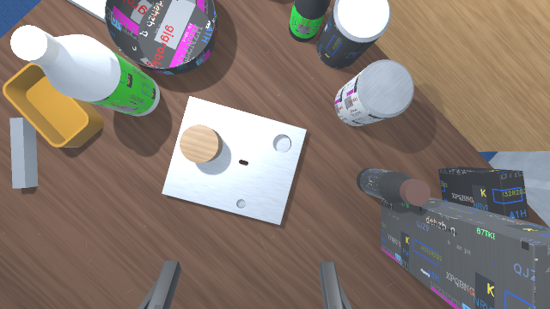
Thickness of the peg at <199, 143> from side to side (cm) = 5.4
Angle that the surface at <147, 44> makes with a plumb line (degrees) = 90
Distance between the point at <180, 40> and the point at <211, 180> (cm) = 22.9
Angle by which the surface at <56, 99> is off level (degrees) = 0
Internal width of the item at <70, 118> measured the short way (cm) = 6.0
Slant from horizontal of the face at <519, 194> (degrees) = 0
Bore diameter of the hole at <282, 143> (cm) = 3.0
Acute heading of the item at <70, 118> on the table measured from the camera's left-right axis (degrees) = 48
